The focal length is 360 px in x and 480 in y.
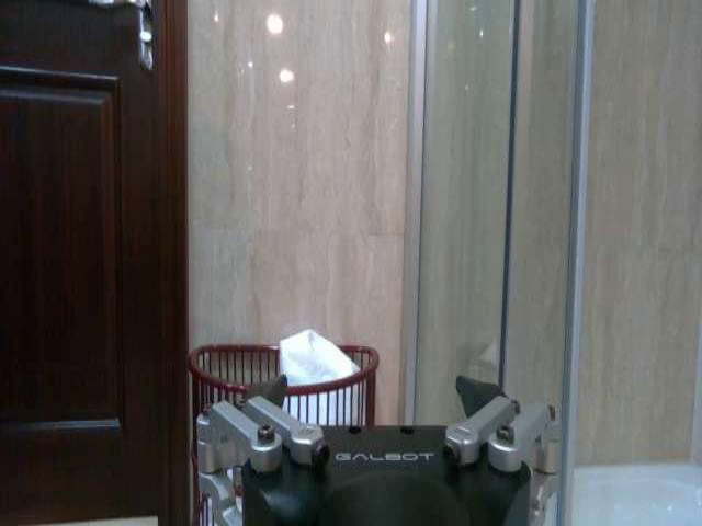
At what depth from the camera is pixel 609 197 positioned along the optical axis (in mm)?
889

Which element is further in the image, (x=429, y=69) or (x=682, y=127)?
(x=682, y=127)

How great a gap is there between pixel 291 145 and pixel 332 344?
1.131ft

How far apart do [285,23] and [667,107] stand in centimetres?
95.5

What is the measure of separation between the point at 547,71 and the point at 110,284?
949 millimetres

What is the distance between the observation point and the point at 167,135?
0.74 m

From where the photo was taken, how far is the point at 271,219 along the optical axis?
0.79 metres

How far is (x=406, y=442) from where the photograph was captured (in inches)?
5.42

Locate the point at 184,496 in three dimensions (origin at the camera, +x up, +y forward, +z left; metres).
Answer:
(-0.376, 0.780, 0.380)

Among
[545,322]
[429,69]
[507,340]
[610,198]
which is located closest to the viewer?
[545,322]

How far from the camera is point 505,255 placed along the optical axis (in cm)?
47.1

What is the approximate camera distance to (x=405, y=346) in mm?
810

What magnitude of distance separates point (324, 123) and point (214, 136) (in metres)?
0.24

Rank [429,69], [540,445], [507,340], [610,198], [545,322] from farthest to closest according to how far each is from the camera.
[610,198] > [429,69] > [507,340] > [545,322] > [540,445]

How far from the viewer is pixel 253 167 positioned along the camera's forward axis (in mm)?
783

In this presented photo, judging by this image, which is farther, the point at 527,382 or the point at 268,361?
the point at 268,361

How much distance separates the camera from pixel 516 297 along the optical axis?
0.46m

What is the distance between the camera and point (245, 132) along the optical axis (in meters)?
0.78

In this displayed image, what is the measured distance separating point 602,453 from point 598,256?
379mm

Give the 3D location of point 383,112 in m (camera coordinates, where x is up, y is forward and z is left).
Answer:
(0.274, 0.817, -0.062)

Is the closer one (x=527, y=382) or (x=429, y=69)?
(x=527, y=382)

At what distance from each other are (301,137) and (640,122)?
0.84 m

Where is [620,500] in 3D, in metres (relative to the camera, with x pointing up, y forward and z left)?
(-0.396, 0.814, -0.607)
